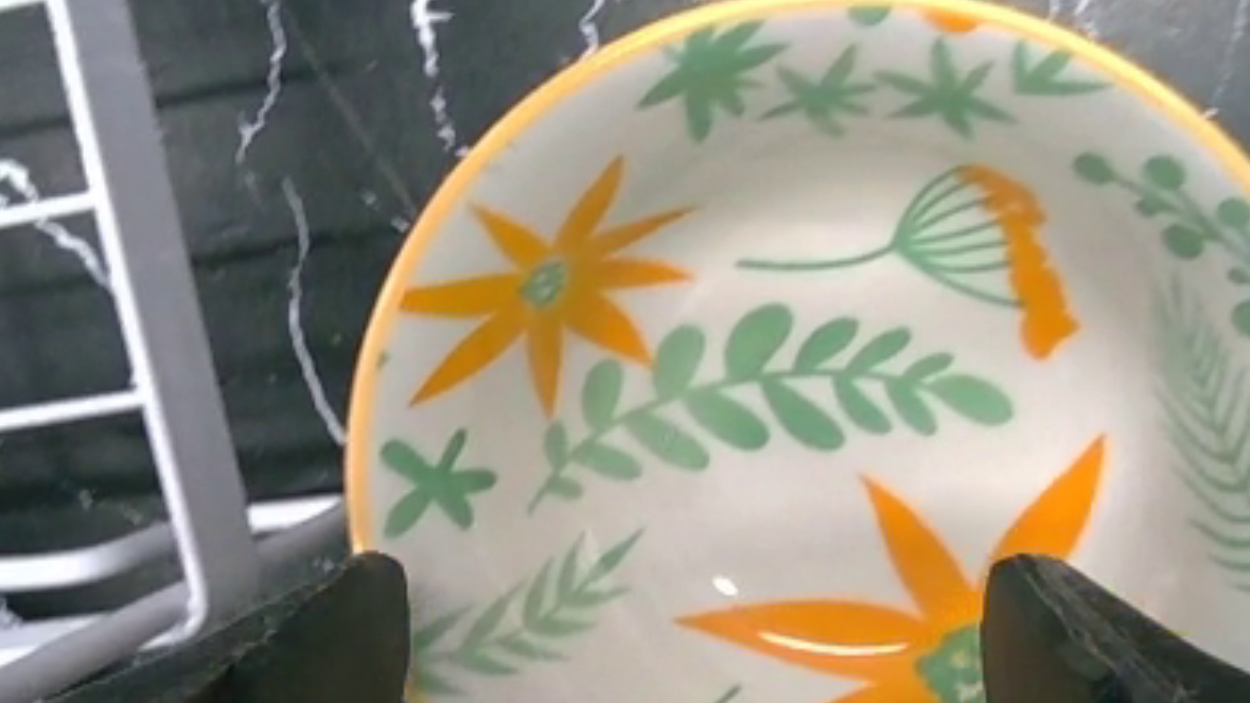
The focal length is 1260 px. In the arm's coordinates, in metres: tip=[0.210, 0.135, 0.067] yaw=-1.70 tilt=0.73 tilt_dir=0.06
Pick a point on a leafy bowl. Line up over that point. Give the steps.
Leafy bowl: pixel (857, 462)
Going straight down, the gripper lands at: (746, 506)
Offset right in the picture ≈ 0.016 m
Offset up in the picture ≈ 0.006 m
Picture right, in the arm's axes = (cos(yaw), sin(yaw)) = (cos(-1.70), sin(-1.70)) = (-0.129, -0.992)
Picture up, in the arm's axes = (-sin(yaw), cos(yaw)) = (0.992, -0.129)
Move = offset right · picture right + offset up · picture up = 0.016 · (-0.129, -0.992) + 0.006 · (0.992, -0.129) = (0.004, -0.017) m
New position = tip + move = (0.210, 0.135) + (0.004, -0.017) = (0.214, 0.118) m
Length of the move = √(0.004² + (-0.017)²) = 0.017 m
Already lined up (within 0.02 m)? 0.017 < 0.02, so yes
